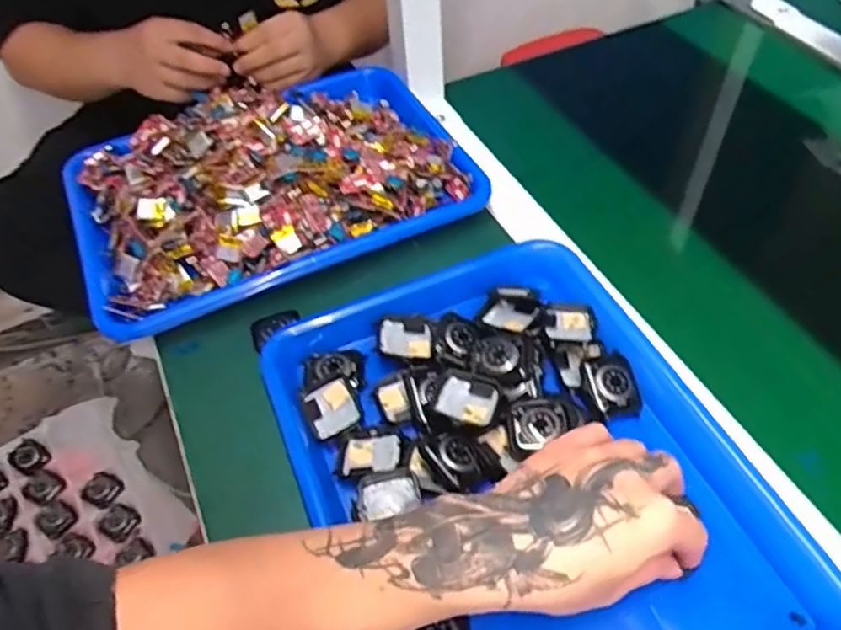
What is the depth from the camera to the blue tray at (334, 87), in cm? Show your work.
Edge pixels: (85, 293), (485, 175)
Real span parallel to the image plane ≈ 36.5 cm
Apparent span = √((485 − 85)² + (293 − 175)²) = 417 px
Focal length ≈ 660 px
Depth = focal length × real span ÷ apparent span = 660 × 36.5 ÷ 417 = 57.8 cm
